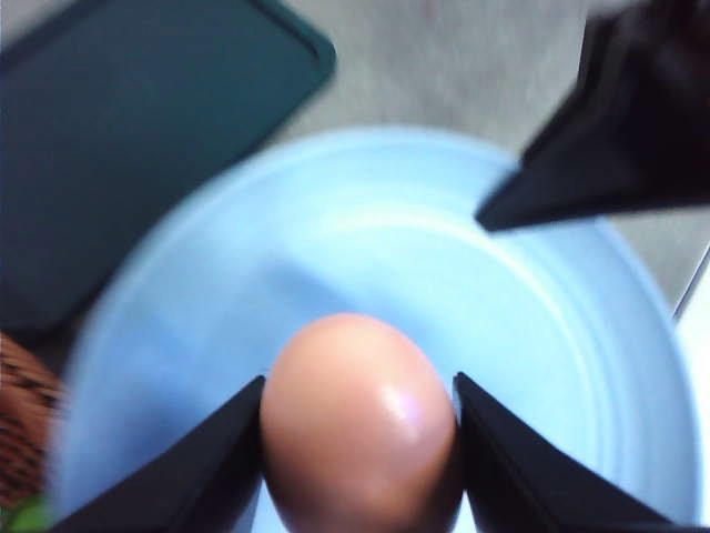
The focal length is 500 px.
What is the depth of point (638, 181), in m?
0.149
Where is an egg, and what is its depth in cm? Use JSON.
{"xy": [356, 411], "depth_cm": 10.3}
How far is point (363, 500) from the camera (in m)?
0.100
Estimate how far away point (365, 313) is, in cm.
21.2
